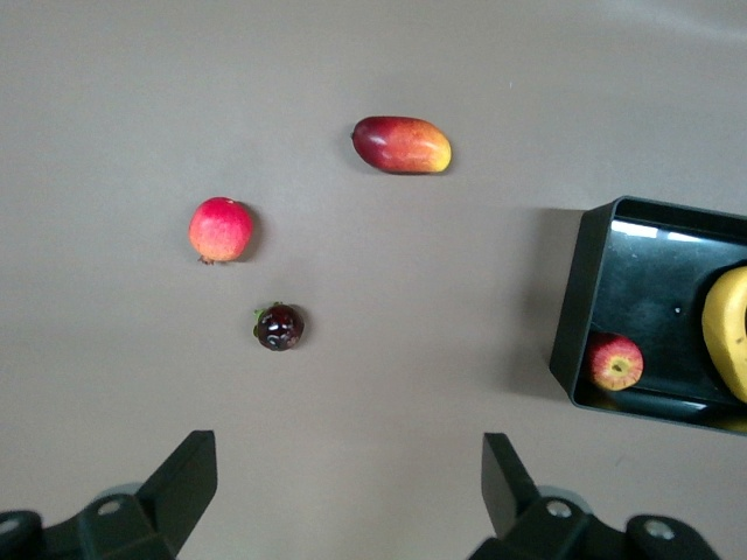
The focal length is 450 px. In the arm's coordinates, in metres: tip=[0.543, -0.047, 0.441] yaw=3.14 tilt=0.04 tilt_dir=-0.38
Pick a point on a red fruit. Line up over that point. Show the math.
Red fruit: pixel (222, 222)
Going straight down, the gripper lands at: (382, 306)
Offset right in the picture ≈ -0.186 m
Offset up in the picture ≈ 0.113 m
Picture right, in the arm's axes = (cos(yaw), sin(yaw)) = (cos(3.14), sin(3.14)) = (-1.000, 0.002)
Picture up, in the arm's axes = (-sin(yaw), cos(yaw)) = (-0.002, -1.000)
Move = offset right * picture right + offset up * picture up = -0.186 * (-1.000, 0.002) + 0.113 * (-0.002, -1.000) = (0.186, -0.113) m
Target = tip + move = (0.543, -0.047) + (0.186, -0.113) = (0.729, -0.160) m
Distance to move = sqrt(0.186^2 + (-0.113)^2) = 0.218 m
Lined up already (within 0.02 m)? 0.218 >= 0.02, so no
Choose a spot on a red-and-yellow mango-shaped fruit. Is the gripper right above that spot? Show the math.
Red-and-yellow mango-shaped fruit: pixel (395, 145)
Going straight down, the gripper lands at: (382, 306)
Offset right in the picture ≈ 0.021 m
Offset up in the picture ≈ 0.198 m
Picture right, in the arm's axes = (cos(yaw), sin(yaw)) = (cos(3.14), sin(3.14)) = (-1.000, 0.002)
Picture up, in the arm's axes = (-sin(yaw), cos(yaw)) = (-0.002, -1.000)
Move = offset right * picture right + offset up * picture up = 0.021 * (-1.000, 0.002) + 0.198 * (-0.002, -1.000) = (-0.021, -0.198) m
Target = tip + move = (0.543, -0.047) + (-0.021, -0.198) = (0.522, -0.245) m
Distance to move = sqrt((-0.021)^2 + (-0.198)^2) = 0.199 m
Lined up (within 0.02 m)? 0.199 >= 0.02, so no
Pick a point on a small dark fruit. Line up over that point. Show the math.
Small dark fruit: pixel (278, 329)
Going straight down, the gripper lands at: (382, 306)
Offset right in the picture ≈ -0.129 m
Offset up in the picture ≈ -0.020 m
Picture right, in the arm's axes = (cos(yaw), sin(yaw)) = (cos(3.14), sin(3.14)) = (-1.000, 0.002)
Picture up, in the arm's axes = (-sin(yaw), cos(yaw)) = (-0.002, -1.000)
Move = offset right * picture right + offset up * picture up = -0.129 * (-1.000, 0.002) + (-0.020) * (-0.002, -1.000) = (0.129, 0.020) m
Target = tip + move = (0.543, -0.047) + (0.129, 0.020) = (0.672, -0.027) m
Distance to move = sqrt(0.129^2 + 0.020^2) = 0.131 m
Lined up already (within 0.02 m)? 0.131 >= 0.02, so no
